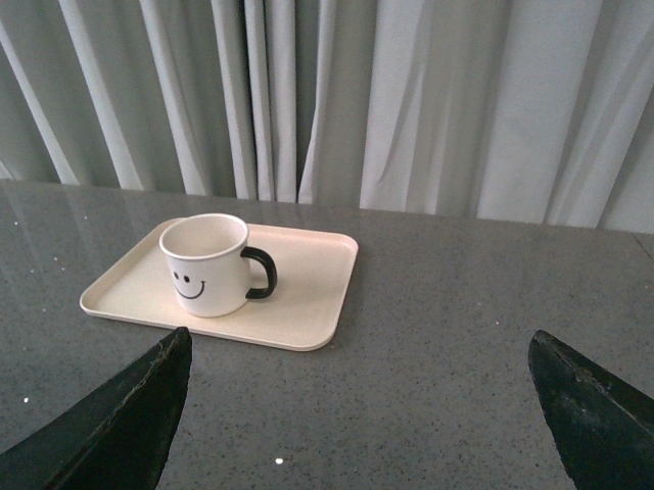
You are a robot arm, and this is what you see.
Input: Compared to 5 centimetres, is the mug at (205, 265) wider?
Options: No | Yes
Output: Yes
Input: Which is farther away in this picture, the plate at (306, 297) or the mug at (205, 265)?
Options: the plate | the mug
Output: the plate
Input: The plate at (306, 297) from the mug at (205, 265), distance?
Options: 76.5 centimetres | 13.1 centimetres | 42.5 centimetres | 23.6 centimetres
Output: 13.1 centimetres
